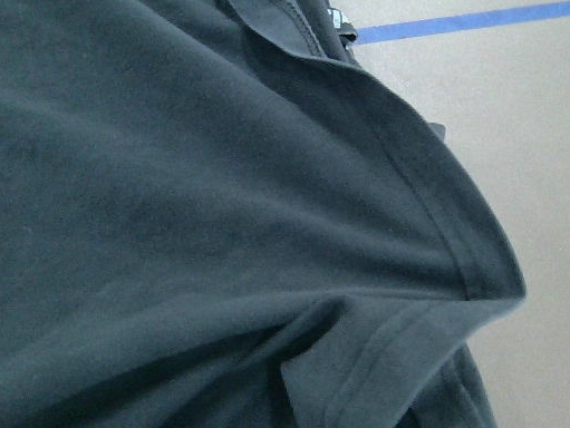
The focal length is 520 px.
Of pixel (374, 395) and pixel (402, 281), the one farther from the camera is pixel (402, 281).
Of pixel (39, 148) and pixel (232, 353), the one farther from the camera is pixel (39, 148).
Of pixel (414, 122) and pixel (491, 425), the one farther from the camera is pixel (414, 122).
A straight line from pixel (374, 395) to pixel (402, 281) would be 2.0 inches long.
